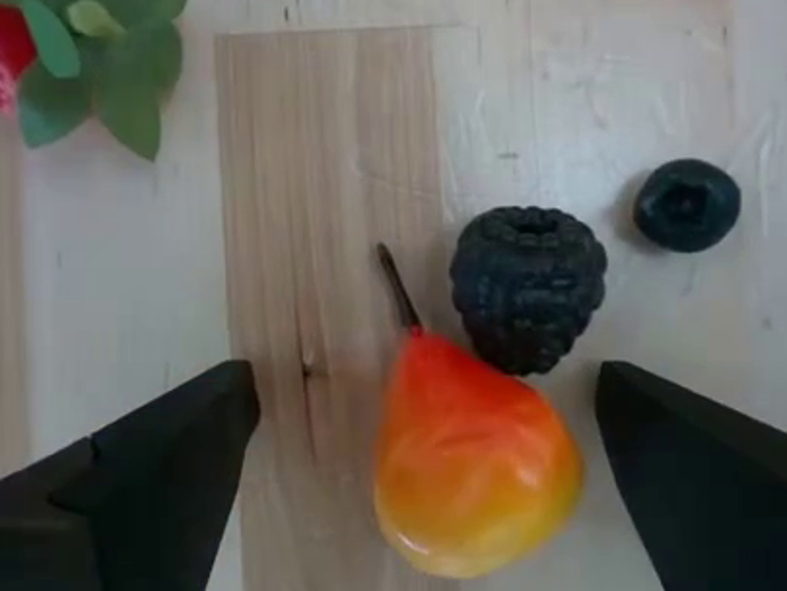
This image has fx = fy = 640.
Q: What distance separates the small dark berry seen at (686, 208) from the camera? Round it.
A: ~10 cm
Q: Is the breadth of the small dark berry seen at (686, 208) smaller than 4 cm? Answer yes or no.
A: Yes
